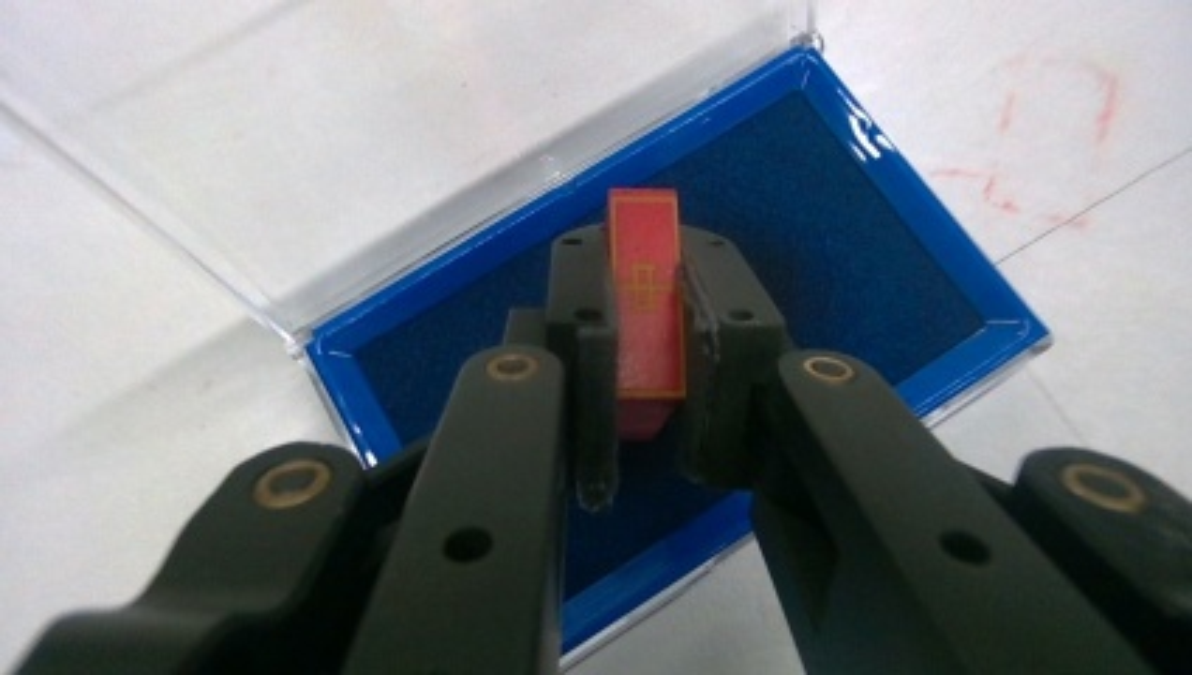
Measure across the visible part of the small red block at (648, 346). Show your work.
Actual span ≈ 4.3 cm
Edges: (641, 188), (653, 432)
Span in the image = √((653 − 641)² + (432 − 188)²) = 244 px
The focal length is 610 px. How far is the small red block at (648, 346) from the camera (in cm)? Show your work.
Depth = focal length × actual span / span in the image = 610 × 4.3 / 244 = 10.8 cm
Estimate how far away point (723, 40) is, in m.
0.159
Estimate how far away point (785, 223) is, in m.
0.132
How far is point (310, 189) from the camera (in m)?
0.155
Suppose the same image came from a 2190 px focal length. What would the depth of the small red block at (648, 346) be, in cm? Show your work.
Depth = focal length × actual span / span in the image = 2190 × 4.3 / 244 = 38.6 cm
